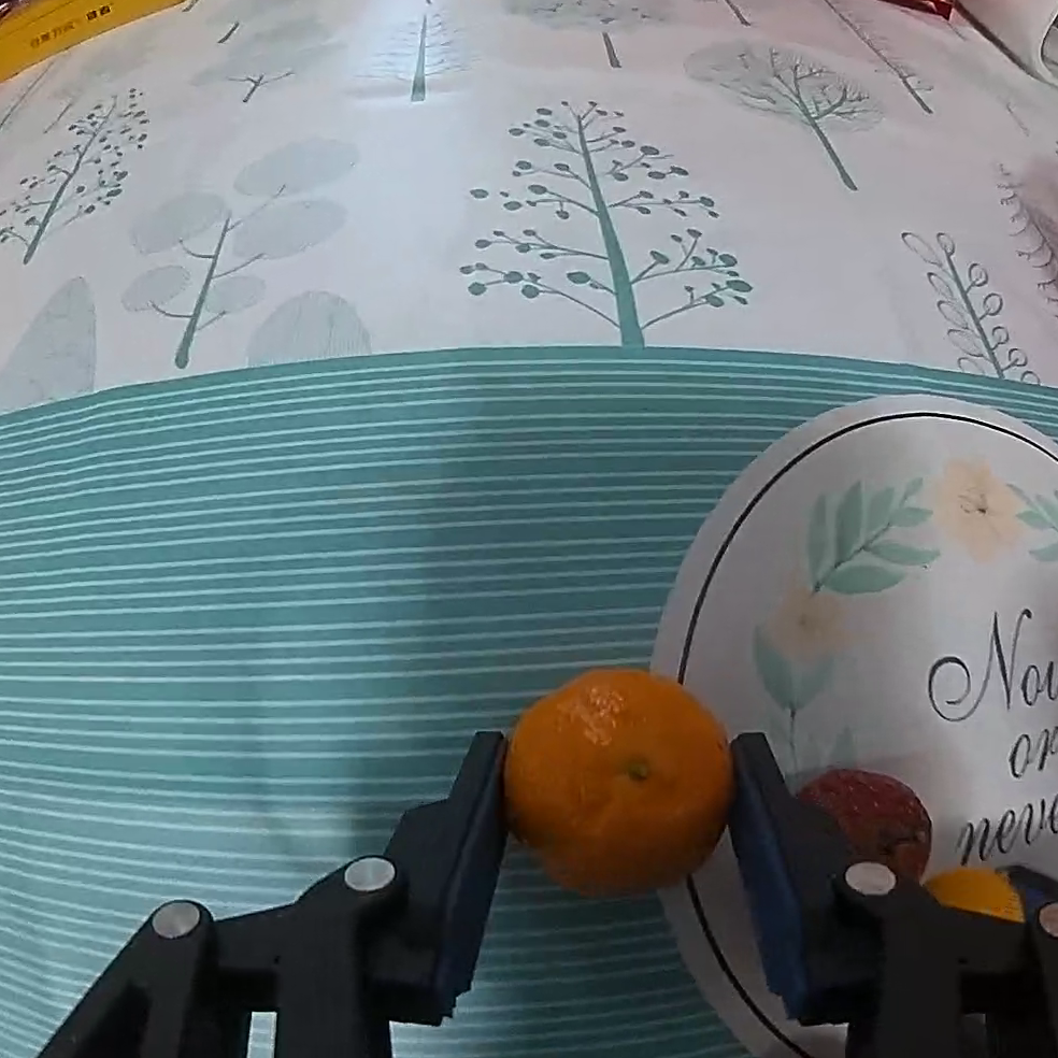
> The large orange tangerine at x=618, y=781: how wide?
It measures about 3.7 centimetres.
